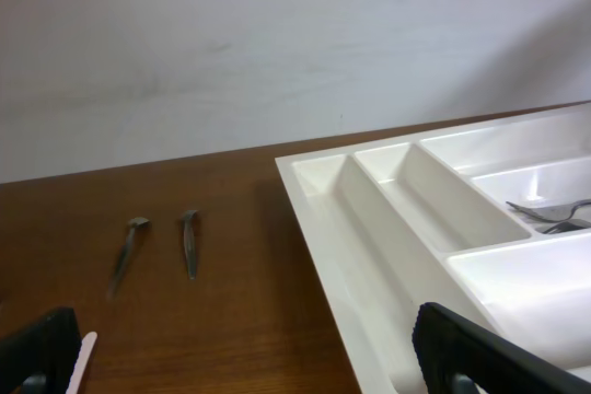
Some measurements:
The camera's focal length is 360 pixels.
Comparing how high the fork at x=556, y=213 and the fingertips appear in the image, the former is higher.
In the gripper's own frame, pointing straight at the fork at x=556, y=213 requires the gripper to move down.
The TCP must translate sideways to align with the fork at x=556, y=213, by 312 mm to the right.
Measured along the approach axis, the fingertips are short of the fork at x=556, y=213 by 244 mm.
